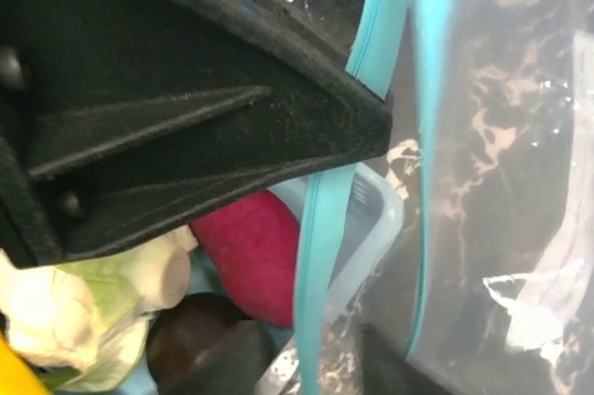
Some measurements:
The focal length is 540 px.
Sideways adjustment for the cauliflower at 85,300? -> Looks like 9.7 cm left.
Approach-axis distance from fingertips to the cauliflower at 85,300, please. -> Roughly 5.8 cm.
